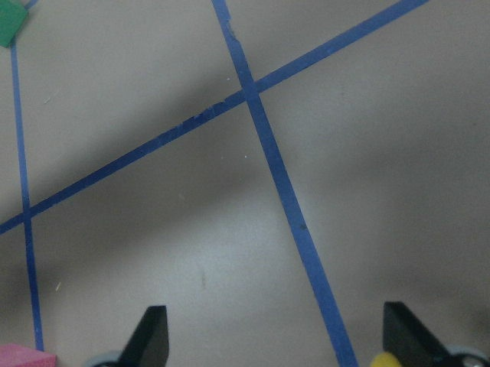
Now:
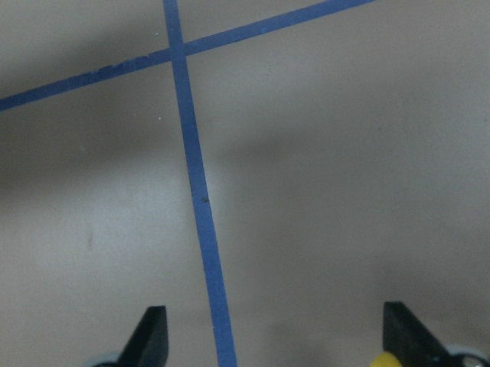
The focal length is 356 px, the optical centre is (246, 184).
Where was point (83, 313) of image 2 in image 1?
[208, 349]
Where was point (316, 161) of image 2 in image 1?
[411, 171]
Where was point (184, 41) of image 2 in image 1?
[255, 80]
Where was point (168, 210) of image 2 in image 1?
[269, 242]
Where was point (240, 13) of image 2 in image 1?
[303, 41]
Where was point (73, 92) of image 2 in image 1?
[164, 147]
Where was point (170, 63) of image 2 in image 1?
[245, 103]
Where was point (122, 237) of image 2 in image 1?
[231, 273]
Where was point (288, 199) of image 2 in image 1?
[388, 214]
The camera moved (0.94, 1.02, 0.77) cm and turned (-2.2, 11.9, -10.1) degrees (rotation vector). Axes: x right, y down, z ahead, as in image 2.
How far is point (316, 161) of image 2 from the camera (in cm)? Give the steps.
Same point in image 1: (411, 171)
Lens distortion: small
Without the rotation = (411, 171) rotated by (2.2, -11.9, 10.1) degrees = (329, 180)
Shift in y = 180 - 161 = 19 px
Pixels from centre = 180 - 184 = -4 px
Depth = (focal length * move down - pixels from centre * move ahead) / shift = (356 * 1.02 - (-4) * 0.77) / 19 = (363.12 - (-3.08)) / 19 = 366.2 / 19 = 19.3 cm
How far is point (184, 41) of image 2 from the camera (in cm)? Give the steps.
Same point in image 1: (255, 80)
Lens distortion: small
Without the rotation = (255, 80) rotated by (2.2, -11.9, 10.1) degrees = (200, 60)
Shift in y = 60 - 41 = 19 px
Pixels from centre = 60 - 184 = -124 px
Depth = (focal length * move down - pixels from centre * move ahead) / shift = (356 * 1.02 - (-124) * 0.77) / 19 = (363.12 - (-95.48)) / 19 = 458.6 / 19 = 24.1 cm
